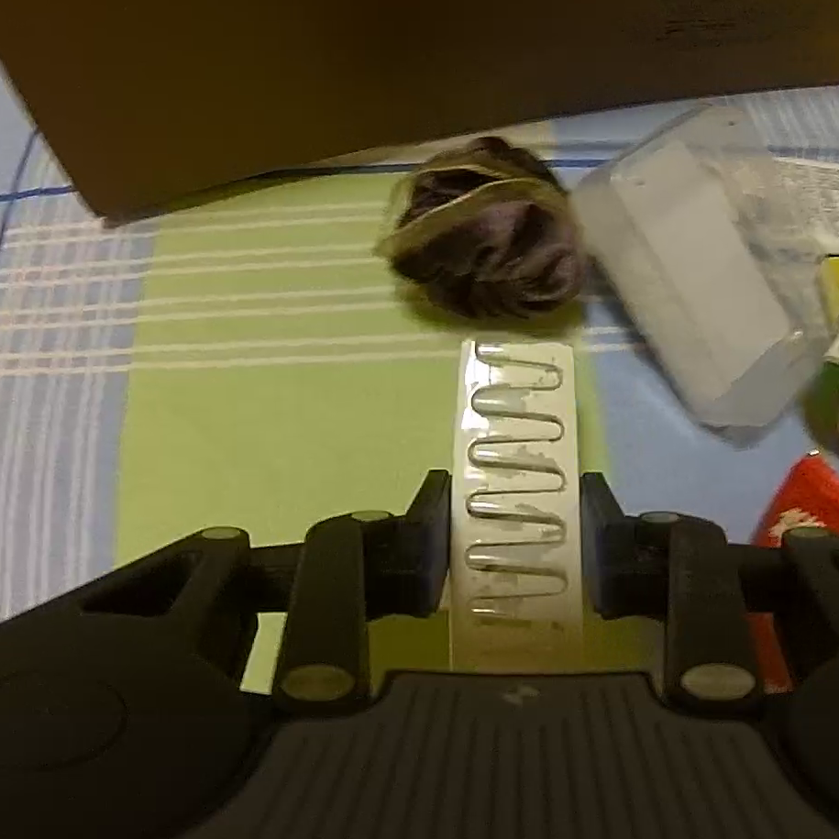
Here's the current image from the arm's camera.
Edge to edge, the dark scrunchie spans 5.2 centimeters.
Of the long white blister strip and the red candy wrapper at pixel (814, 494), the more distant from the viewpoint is the red candy wrapper.
